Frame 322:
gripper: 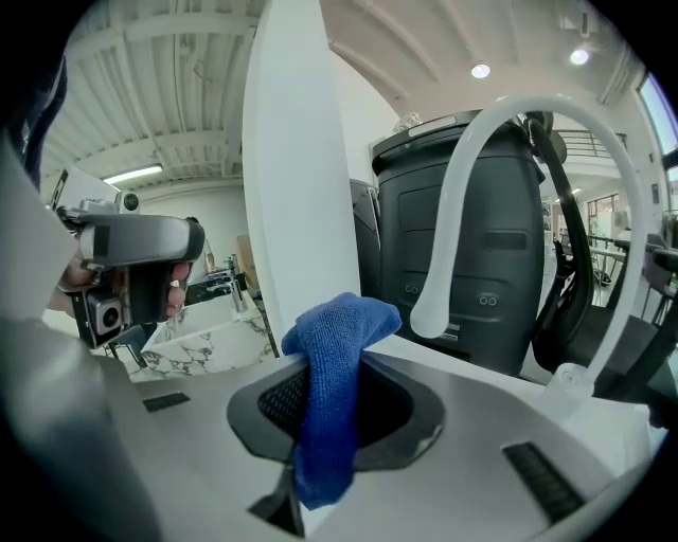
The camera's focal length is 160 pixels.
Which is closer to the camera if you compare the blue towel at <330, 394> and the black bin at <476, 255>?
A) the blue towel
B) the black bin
A

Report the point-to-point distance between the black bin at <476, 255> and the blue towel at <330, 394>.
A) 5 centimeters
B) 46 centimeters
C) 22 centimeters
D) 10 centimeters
B

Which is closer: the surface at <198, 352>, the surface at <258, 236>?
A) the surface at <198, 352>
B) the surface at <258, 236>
B

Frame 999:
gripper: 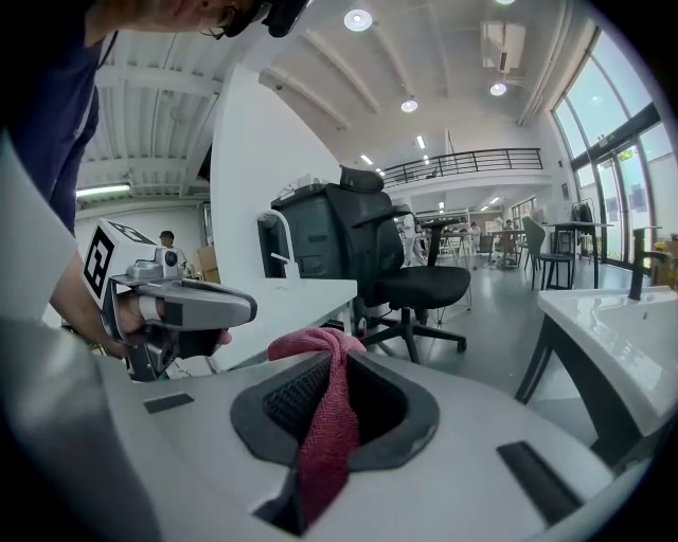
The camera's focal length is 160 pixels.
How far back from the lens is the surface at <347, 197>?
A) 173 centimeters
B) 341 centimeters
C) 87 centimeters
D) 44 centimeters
C

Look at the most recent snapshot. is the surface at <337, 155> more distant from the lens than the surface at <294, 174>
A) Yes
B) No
A

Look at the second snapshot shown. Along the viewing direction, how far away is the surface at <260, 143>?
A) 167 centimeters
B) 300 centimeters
A

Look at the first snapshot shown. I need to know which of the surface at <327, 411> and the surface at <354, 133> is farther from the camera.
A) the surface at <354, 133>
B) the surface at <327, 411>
A

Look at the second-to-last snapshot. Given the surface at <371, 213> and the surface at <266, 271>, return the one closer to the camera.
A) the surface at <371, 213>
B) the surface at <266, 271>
B

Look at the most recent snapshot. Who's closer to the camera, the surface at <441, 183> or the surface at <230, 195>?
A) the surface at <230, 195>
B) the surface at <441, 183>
A

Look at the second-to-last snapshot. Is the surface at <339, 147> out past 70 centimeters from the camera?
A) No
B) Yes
A

